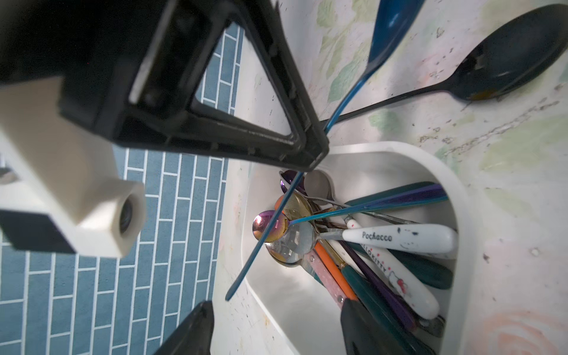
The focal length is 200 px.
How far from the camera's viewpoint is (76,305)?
50.1cm

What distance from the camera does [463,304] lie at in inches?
3.19

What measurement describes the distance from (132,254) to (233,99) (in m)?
0.517

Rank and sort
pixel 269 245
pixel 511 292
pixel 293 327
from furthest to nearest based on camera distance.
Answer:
1. pixel 269 245
2. pixel 293 327
3. pixel 511 292

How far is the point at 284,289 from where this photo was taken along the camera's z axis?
24.9cm

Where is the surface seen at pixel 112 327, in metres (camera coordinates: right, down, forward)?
(-0.453, 0.353, 0.542)

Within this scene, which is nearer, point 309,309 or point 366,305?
point 366,305

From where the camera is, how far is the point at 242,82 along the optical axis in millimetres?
555

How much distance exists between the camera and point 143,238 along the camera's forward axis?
0.556 metres

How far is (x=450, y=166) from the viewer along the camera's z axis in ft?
0.459

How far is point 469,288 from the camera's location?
0.262 ft

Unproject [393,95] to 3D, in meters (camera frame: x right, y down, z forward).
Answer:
(0.105, -0.079, 0.180)

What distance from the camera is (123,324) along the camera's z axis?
55.5 centimetres

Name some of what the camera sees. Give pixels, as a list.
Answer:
- storage box (384, 146)

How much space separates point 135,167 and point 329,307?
559 millimetres

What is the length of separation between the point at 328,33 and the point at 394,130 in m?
0.172

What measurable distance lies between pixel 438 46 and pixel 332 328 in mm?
243

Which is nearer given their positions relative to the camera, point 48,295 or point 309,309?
point 309,309
